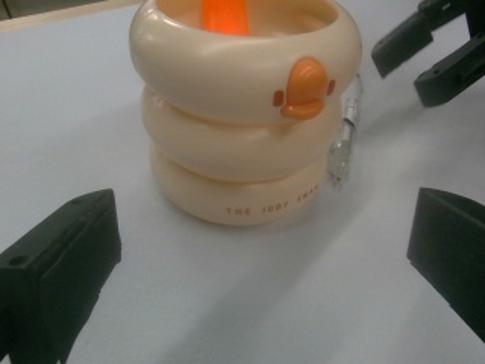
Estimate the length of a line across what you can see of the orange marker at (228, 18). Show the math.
Actual size ≈ 2.3 cm
Edges: (203, 18), (247, 18)
Size in pixels = 247 - 203 = 44 px
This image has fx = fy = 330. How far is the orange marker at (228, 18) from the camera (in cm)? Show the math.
Depth = focal length * actual size / size in pixels = 330 * 2.3 / 44 = 17.2 cm
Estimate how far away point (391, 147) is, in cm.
23.7
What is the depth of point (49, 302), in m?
0.06
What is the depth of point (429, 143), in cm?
24.3
